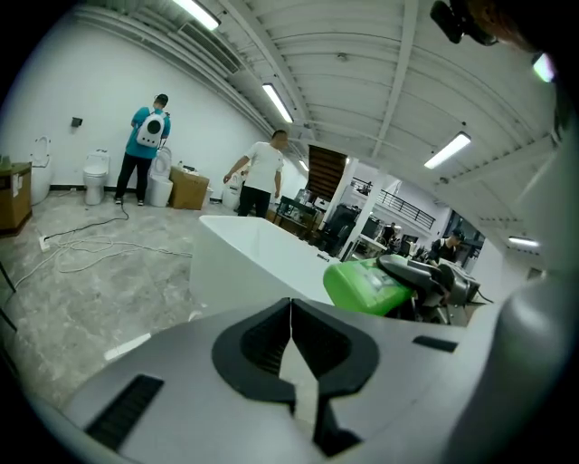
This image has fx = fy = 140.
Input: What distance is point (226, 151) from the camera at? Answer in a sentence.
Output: The camera sees point (226, 151) at a depth of 316.4 centimetres.
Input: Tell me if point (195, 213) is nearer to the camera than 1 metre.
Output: Nope
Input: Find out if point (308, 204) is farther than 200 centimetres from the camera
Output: Yep
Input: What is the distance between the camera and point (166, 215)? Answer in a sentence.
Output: The z-distance from the camera to point (166, 215) is 167.0 centimetres.
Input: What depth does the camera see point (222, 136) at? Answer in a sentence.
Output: Looking through the camera, point (222, 136) is about 280.9 centimetres away.
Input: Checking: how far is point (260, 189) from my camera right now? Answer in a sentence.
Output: The estimated depth of point (260, 189) from the camera is 174.0 centimetres.
